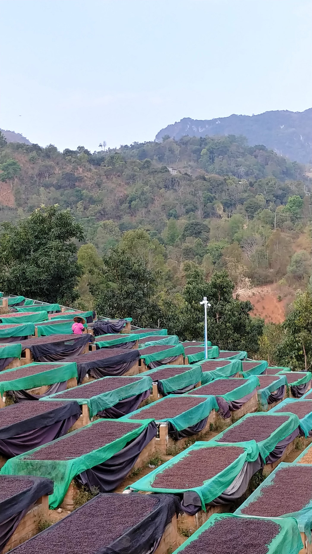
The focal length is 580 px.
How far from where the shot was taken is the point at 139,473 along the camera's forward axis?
40.1 feet

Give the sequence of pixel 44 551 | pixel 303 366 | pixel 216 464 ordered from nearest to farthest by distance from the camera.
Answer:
pixel 44 551
pixel 216 464
pixel 303 366

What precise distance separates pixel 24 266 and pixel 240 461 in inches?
980

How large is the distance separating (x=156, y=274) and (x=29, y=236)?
26.1 feet

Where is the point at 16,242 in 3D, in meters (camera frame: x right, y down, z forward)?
(-8.14, -2.02, 33.91)

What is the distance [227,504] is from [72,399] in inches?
178

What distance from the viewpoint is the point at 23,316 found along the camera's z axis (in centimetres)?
2166

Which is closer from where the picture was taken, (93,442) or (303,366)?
(93,442)

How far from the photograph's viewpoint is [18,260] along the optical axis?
34250 mm

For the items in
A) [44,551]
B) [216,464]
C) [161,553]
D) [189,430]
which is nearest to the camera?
[44,551]

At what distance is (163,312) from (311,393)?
46.9 feet

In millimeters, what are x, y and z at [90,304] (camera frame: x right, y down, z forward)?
(-5026, 2108, 44562)

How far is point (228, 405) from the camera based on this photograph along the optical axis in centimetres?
1560

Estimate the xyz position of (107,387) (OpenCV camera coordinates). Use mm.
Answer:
(-1215, 2770, 14625)

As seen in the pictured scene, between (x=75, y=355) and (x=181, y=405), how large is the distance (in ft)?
16.8

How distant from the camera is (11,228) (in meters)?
35.0

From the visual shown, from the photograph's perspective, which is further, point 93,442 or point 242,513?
point 93,442

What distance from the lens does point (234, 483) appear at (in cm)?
1046

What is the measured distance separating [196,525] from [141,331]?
16.0 metres

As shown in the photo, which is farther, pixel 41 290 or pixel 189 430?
pixel 41 290

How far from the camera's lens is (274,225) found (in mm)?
79875

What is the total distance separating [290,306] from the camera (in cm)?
5494

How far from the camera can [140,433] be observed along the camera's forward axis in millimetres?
11969
